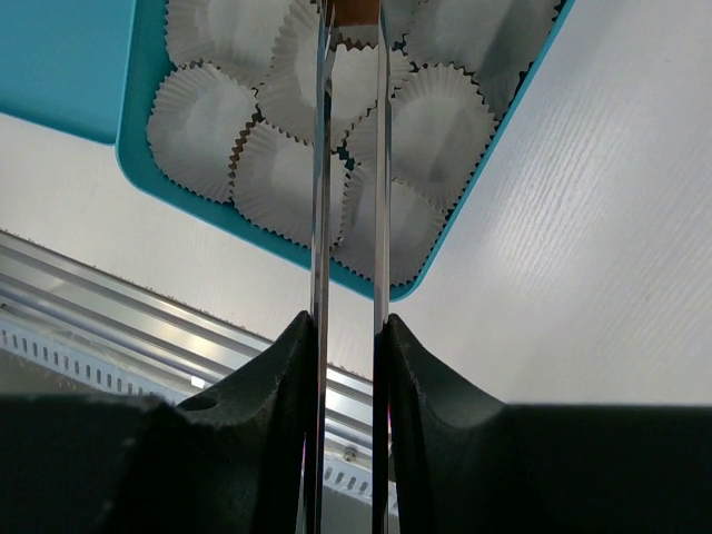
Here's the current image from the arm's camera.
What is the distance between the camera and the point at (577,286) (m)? 0.270 m
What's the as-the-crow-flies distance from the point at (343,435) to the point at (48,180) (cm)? 30.6 cm
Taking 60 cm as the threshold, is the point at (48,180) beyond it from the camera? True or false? false
